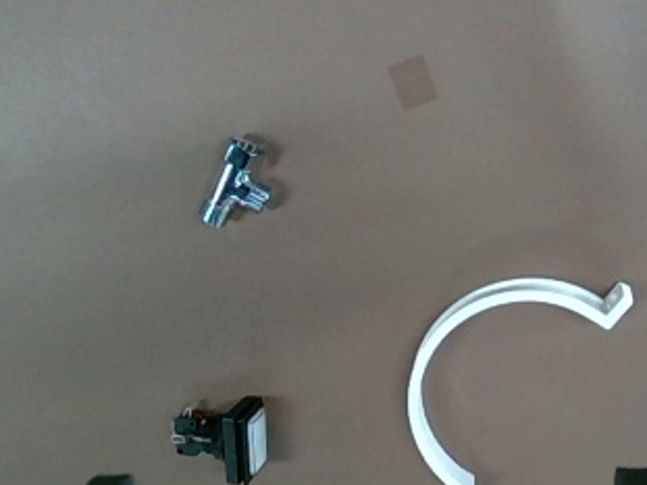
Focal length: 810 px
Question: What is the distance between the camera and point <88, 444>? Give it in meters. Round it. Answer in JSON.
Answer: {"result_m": 0.61}

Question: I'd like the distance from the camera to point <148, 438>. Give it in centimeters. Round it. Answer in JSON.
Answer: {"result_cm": 60}

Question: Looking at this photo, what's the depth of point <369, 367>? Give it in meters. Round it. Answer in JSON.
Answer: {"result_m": 0.56}

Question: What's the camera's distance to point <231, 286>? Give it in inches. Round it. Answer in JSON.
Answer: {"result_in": 22}

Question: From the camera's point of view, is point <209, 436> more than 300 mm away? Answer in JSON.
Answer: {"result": true}

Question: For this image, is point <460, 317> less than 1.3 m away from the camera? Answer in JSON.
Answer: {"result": true}

